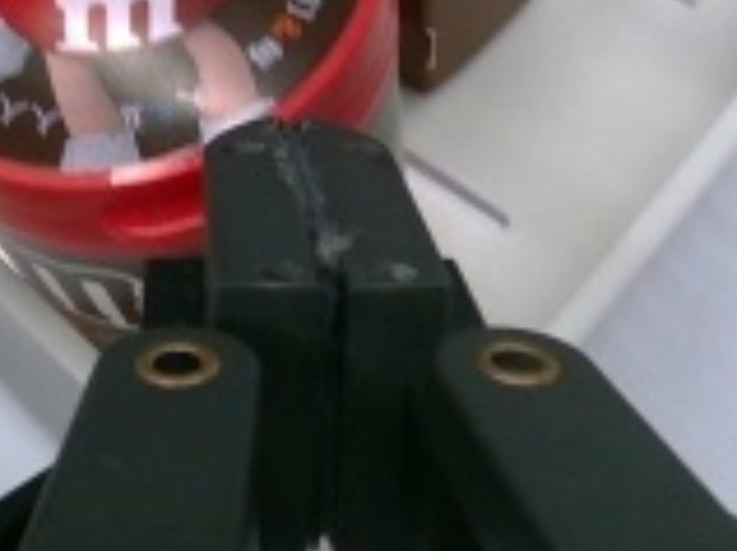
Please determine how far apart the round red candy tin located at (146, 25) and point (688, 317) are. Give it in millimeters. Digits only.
108
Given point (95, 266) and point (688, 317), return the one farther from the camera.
point (688, 317)
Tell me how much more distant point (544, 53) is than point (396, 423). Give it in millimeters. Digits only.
119
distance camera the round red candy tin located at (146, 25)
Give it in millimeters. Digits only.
115
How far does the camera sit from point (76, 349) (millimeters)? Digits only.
123
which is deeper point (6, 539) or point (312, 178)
point (312, 178)
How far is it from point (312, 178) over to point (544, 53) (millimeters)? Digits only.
124
